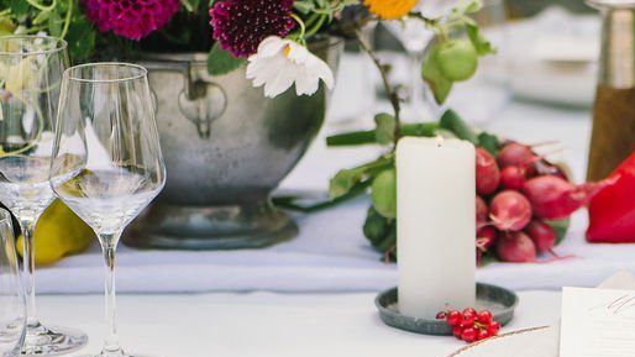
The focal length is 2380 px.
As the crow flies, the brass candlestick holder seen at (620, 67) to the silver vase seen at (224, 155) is thirty-six centimetres.
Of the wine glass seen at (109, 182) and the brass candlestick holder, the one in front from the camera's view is the wine glass.
